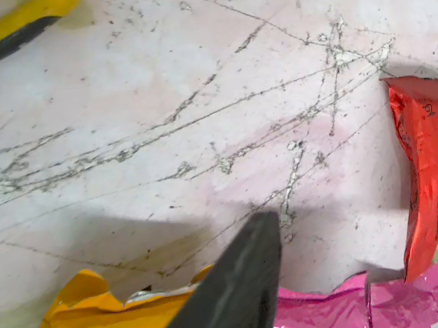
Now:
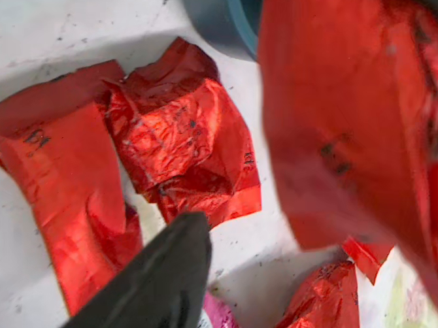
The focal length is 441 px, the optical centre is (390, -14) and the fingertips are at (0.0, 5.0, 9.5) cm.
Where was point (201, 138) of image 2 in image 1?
out of view
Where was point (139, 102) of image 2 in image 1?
out of view
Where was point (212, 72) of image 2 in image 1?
out of view
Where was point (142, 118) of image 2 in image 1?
out of view
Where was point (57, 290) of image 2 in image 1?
[384, 225]
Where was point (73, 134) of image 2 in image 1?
out of view
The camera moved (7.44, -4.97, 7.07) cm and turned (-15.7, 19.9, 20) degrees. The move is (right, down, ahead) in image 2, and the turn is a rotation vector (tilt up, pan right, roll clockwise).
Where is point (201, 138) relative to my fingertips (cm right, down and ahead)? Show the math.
In image 1: out of view, so can't triangulate
Depth by eye ≈ 19.9 cm
Right of the camera ≈ -8.6 cm
Down from the camera ≈ 6.4 cm
From the fingertips = (right, down, depth) − fingertips = (-8.6, 6.4, 19.9) − (0.0, 5.0, 9.5) = (-8.6, 1.4, 10.4) cm
Would closing now pinch that exact spot? no
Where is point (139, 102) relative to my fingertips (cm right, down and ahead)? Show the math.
In image 1: out of view, so can't triangulate
Depth by eye ≈ 17.8 cm
Right of the camera ≈ -10.2 cm
Down from the camera ≈ 4.4 cm
From the fingertips = (right, down, depth) − fingertips = (-10.2, 4.4, 17.8) − (0.0, 5.0, 9.5) = (-10.2, -0.6, 8.3) cm
Would closing now pinch that exact spot? no
